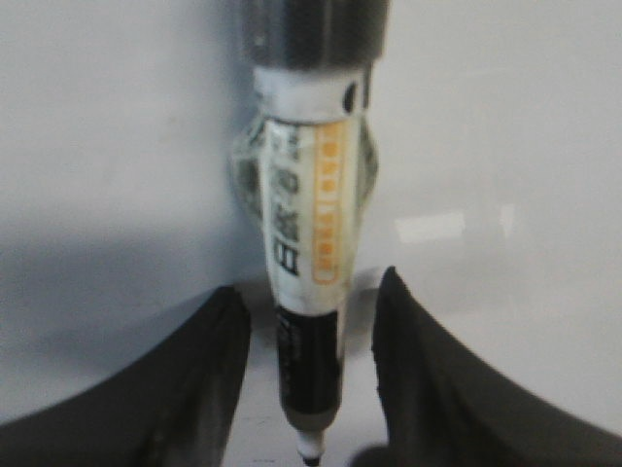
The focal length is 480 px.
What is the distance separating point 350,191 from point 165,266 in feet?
0.191

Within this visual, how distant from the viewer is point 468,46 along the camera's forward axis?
9.9 centimetres

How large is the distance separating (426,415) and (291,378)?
3.0 cm

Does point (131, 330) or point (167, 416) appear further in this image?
point (131, 330)

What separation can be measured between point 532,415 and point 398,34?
0.072 metres

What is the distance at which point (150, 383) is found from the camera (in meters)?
0.074

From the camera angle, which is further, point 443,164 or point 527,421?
point 443,164

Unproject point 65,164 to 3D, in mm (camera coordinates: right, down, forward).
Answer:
(-52, -10, 102)

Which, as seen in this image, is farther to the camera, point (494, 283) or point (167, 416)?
point (494, 283)

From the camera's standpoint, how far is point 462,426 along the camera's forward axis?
0.230 ft

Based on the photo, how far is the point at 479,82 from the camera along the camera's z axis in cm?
10.4

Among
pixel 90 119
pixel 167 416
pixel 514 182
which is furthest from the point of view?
pixel 514 182

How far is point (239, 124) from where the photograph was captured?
100 millimetres

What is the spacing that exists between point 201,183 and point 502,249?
0.083m

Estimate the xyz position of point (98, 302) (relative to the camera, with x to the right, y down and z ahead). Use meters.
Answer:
(-0.053, 0.023, 0.120)

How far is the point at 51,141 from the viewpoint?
99 millimetres

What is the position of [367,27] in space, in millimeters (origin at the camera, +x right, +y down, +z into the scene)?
(8, -25, 66)

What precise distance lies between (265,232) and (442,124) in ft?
0.160

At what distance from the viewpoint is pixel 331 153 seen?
0.075 m

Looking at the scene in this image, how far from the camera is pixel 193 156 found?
103 mm

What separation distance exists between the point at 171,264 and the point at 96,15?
0.057 m

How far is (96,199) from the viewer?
0.106 metres

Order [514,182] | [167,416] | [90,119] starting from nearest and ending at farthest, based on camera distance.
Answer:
1. [167,416]
2. [90,119]
3. [514,182]
